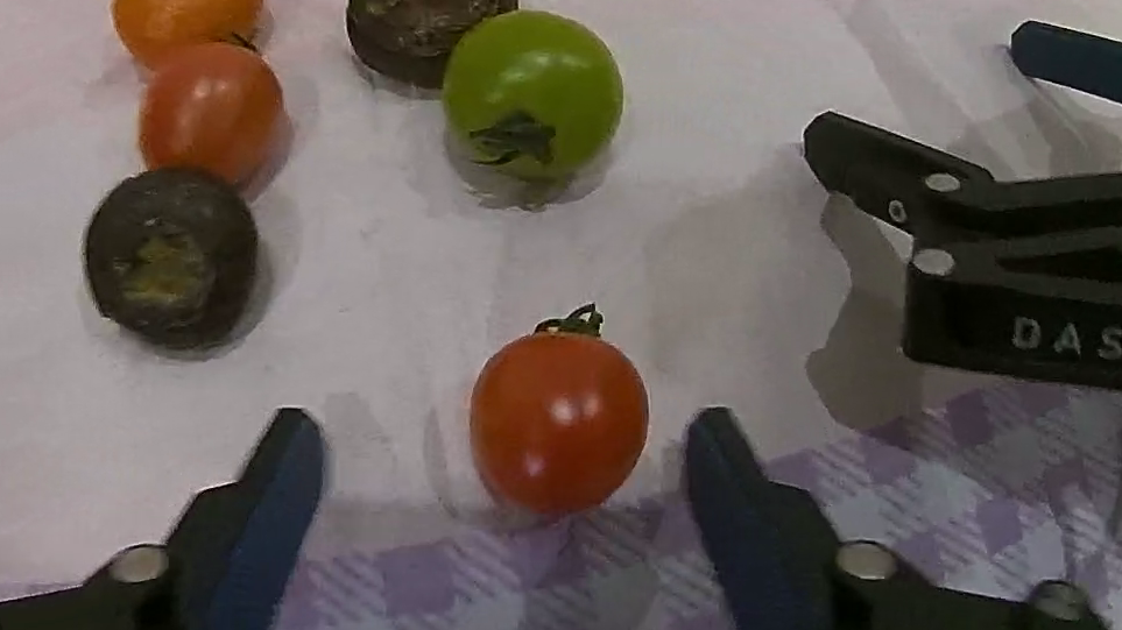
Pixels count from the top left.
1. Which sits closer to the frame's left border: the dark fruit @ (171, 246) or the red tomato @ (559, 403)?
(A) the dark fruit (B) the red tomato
A
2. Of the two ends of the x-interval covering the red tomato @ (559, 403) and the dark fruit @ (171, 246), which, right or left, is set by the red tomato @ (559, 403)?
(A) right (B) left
A
